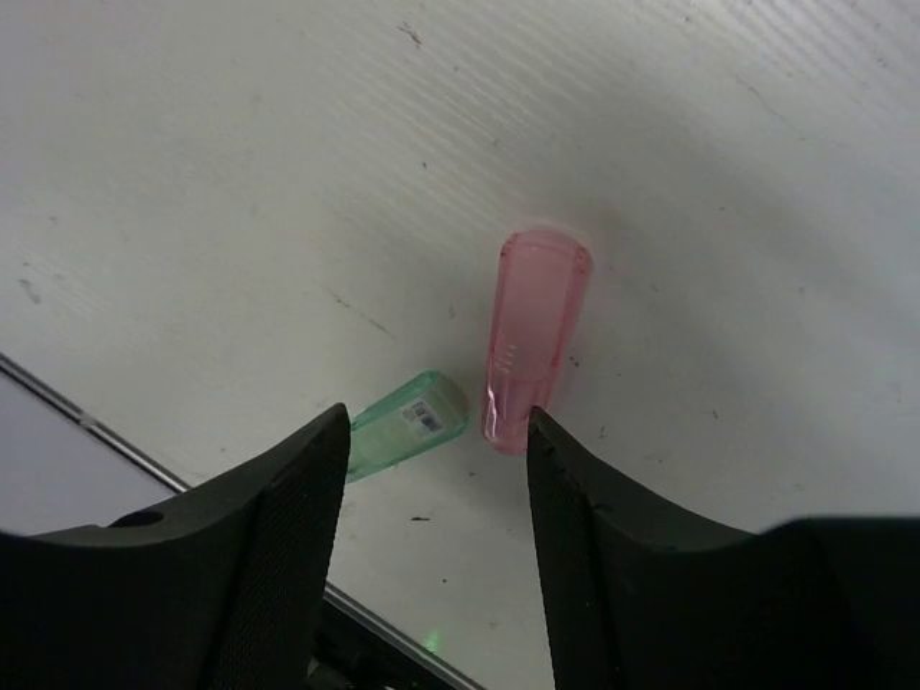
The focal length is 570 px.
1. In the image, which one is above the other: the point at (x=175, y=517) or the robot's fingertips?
the robot's fingertips
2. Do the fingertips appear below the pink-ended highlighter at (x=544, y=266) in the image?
yes
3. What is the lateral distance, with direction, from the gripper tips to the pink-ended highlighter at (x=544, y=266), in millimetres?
right 31 mm
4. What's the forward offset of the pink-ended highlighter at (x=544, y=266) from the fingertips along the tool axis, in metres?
about 0.047 m
